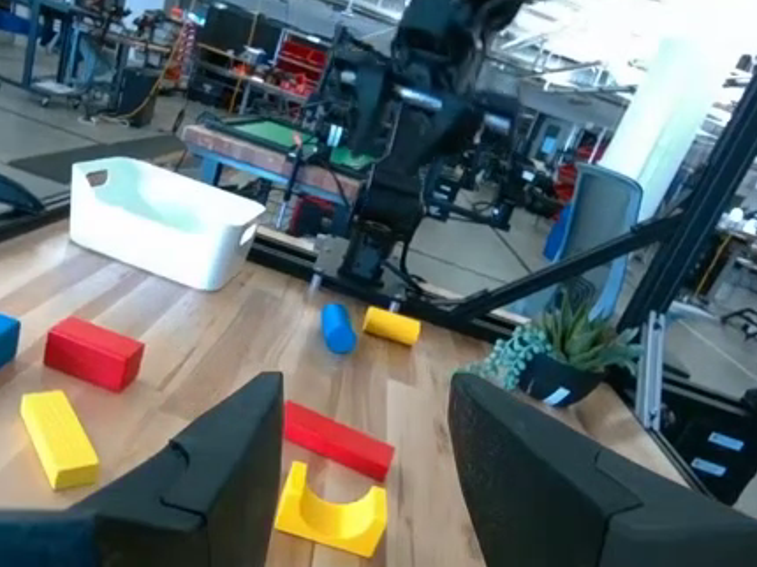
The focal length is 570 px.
Input: With x set to the yellow arch's center column, would img[:, :x] contain the yellow bar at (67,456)'s center?
Output: Yes
Input: Turned a quarter turn counterclockwise, would the yellow arch sit above the red block at (92,353) in the picture?
Output: Yes
Input: Ignoring the half of the frame that the yellow bar is in, which half remains to look at, left or right?
Output: Right
